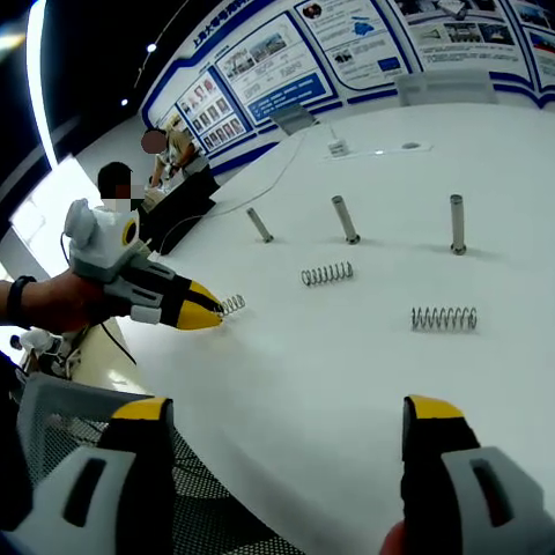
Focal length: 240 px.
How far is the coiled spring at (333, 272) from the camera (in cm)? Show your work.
Physical size: about 5.3 cm
Edge pixels: (302, 279), (352, 268)
Size in the image = sqrt((352 - 302)^2 + (279 - 268)^2) = 51 px
Distance = focal length * physical size / size in the image = 240 * 5.3 / 51 = 24.9 cm
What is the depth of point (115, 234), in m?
0.173
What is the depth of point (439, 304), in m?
0.167
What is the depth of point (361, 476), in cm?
11.1
